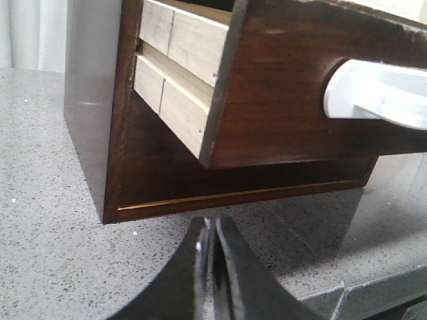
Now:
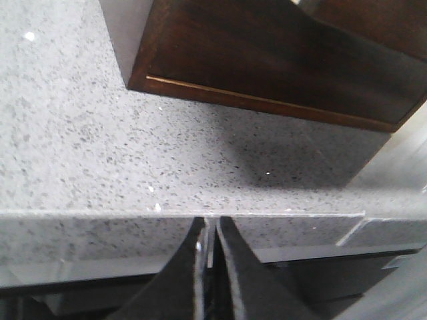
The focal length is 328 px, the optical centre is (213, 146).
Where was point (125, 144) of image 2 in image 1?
[104, 282]
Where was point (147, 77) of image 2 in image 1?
[118, 208]
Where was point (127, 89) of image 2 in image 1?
[103, 223]
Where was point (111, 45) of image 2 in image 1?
[86, 183]
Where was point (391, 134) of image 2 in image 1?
[363, 187]
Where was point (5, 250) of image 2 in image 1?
out of view
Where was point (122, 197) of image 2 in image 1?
out of view
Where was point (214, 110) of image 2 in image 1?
[186, 218]
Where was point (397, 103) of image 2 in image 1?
[354, 161]
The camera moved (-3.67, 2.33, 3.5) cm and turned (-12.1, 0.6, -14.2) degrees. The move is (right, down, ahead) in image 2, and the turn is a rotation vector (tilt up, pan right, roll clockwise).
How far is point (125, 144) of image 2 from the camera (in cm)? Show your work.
Match in image 1: (104, 282)
Lens distortion: small
With the camera's turn undone = (104, 282) rotated by (12.1, -0.6, 14.2) degrees = (86, 178)
Disparity in x = 86 - 125 = -39 px
Pixels from centre = 86 - 213 = -127 px
Depth = (focal length * move right - pixels from centre * move ahead) / disparity = (328 * (-3.67) - (-127) * 3.5) / (-39) = (-1203.76 - (-444.5)) / (-39) = -759.26 / (-39) = 19.5 cm
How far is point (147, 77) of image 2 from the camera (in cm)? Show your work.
Match in image 1: (118, 208)
Lens distortion: small
With the camera's turn undone = (118, 208) rotated by (12.1, -0.6, 14.2) degrees = (112, 113)
Disparity in y = 113 - 77 = 36 px
Pixels from centre = 113 - 146 = -33 px
Depth = (focal length * move down - pixels from centre * move ahead) / disparity = (328 * 2.33 - (-33) * 3.5) / 36 = (764.24 - (-115.5)) / 36 = 879.74 / 36 = 24.4 cm
